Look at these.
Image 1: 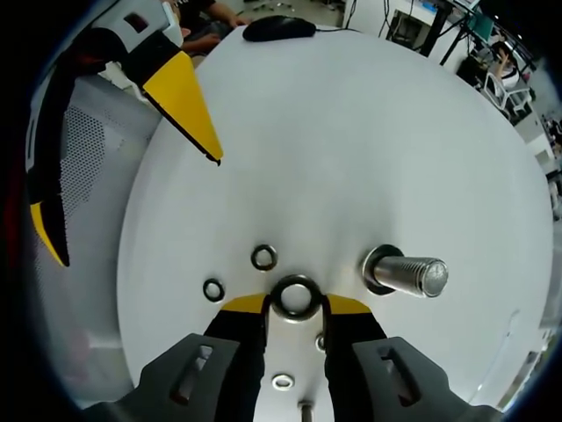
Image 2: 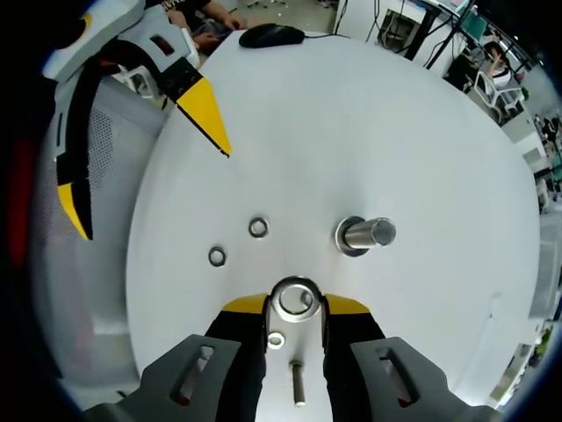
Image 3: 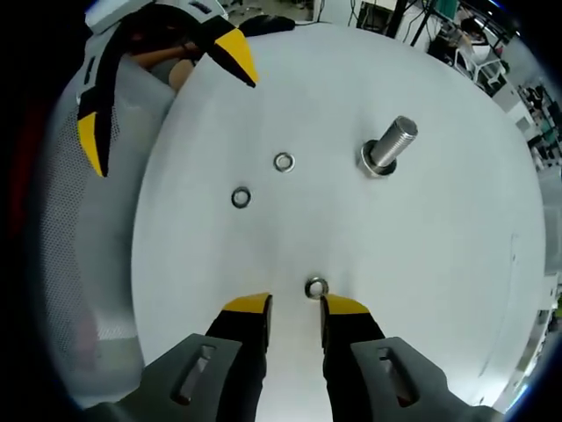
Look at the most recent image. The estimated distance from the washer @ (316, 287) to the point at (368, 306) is 5 cm.
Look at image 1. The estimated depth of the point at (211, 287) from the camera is 12 cm.
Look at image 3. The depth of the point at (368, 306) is 13 cm.
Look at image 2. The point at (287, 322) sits 15 cm from the camera.
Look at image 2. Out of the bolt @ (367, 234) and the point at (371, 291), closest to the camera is the bolt @ (367, 234).
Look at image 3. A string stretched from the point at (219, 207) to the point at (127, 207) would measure 13 cm.
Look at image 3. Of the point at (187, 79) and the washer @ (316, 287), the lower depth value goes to the washer @ (316, 287).
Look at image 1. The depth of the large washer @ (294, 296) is 12 cm.
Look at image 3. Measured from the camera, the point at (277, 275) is 14 cm away.
